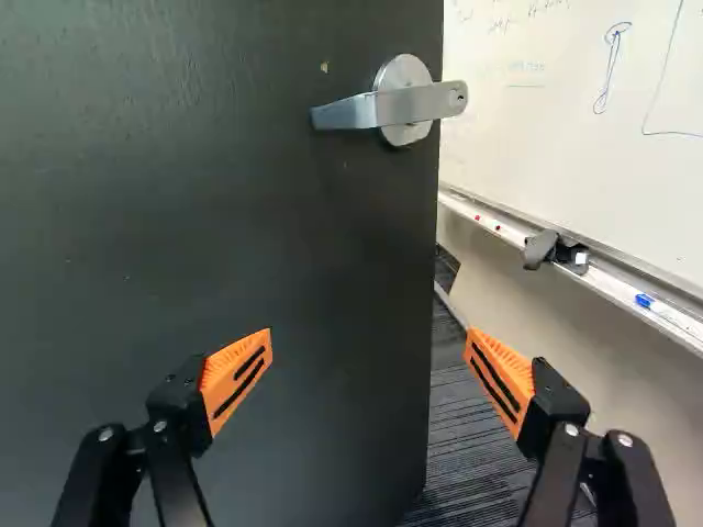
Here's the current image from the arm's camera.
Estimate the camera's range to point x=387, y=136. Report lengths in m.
Estimated at 0.272 meters.
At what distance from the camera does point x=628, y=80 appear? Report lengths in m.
The depth is 0.440 meters.
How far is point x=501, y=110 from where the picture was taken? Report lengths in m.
About 0.767 meters from the camera.
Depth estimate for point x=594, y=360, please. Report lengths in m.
That's 0.723 meters.
